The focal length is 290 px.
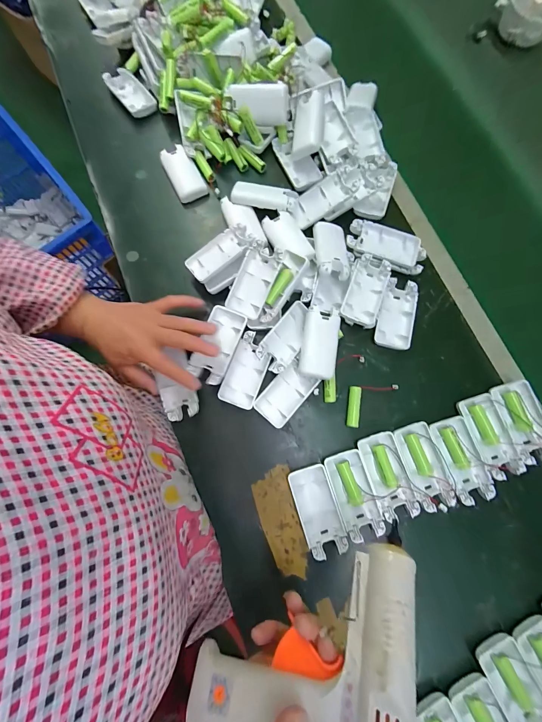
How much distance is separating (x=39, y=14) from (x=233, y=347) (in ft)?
2.272

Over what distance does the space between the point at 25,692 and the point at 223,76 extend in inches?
25.58

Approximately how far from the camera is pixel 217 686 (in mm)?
229

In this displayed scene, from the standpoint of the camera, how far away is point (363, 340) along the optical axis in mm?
387

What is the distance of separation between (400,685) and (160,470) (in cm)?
23.6

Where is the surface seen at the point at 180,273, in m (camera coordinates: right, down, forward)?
(-0.126, -0.121, 0.402)

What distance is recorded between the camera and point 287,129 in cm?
43.7

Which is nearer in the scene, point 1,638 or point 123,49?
point 1,638

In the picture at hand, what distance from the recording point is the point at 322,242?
0.387 meters

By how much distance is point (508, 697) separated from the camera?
294 mm

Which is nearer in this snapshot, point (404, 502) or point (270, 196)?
point (404, 502)

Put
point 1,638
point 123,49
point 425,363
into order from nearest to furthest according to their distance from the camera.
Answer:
point 1,638
point 425,363
point 123,49

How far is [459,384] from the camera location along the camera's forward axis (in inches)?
14.36

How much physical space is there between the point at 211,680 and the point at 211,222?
0.499 metres

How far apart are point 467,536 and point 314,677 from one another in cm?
24.0

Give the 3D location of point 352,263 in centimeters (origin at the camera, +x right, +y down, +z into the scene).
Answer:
(11.3, -13.5, 40.0)

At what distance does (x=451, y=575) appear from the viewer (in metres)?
0.335

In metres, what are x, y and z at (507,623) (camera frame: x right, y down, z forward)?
(0.256, 0.284, 0.312)

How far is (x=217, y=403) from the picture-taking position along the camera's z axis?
35.4cm

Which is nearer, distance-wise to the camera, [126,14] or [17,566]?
[17,566]

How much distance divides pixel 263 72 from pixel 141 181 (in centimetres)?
23.2

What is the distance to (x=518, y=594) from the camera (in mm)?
319

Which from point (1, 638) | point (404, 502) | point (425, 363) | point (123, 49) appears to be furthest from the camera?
point (123, 49)
